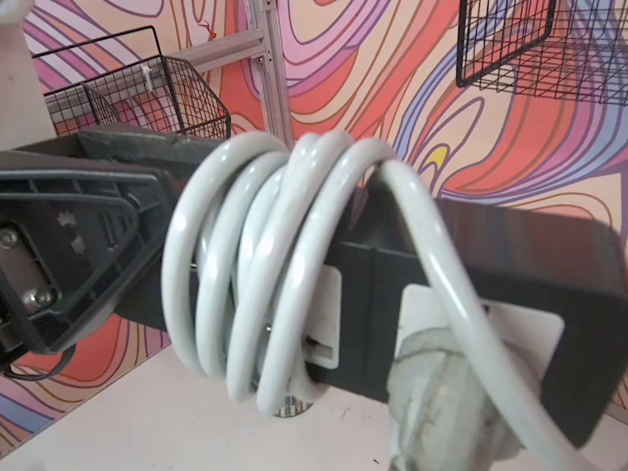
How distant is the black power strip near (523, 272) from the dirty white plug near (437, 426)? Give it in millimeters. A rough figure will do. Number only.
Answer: 36
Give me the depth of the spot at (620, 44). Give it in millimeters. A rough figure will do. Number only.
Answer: 421
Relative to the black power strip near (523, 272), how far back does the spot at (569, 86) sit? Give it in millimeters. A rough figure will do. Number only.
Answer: 371
